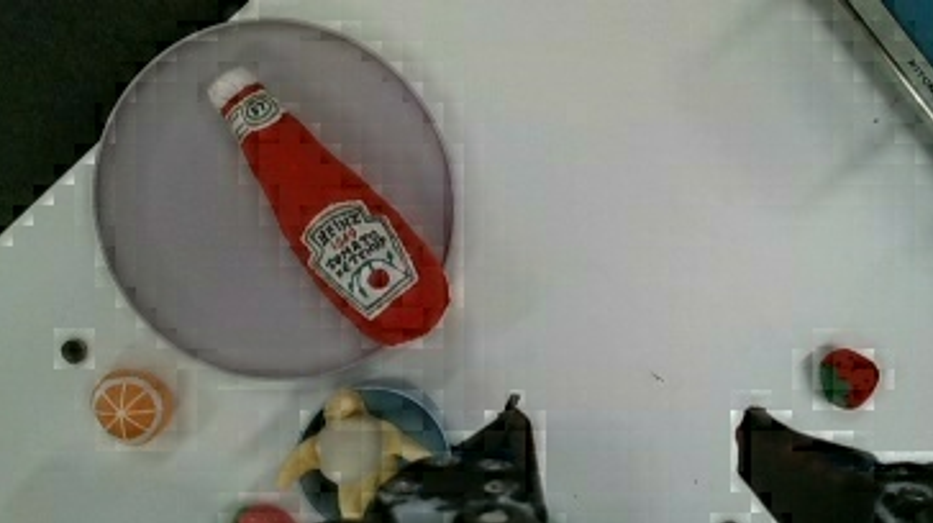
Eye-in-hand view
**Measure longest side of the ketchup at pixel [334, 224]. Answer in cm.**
Approximately 19.6 cm.

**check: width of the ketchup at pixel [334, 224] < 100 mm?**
Yes.

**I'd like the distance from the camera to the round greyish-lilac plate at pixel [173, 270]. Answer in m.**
Approximately 0.537 m.

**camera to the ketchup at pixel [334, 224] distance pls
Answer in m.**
Approximately 0.470 m.

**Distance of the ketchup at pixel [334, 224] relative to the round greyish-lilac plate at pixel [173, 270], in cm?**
Approximately 14.1 cm.

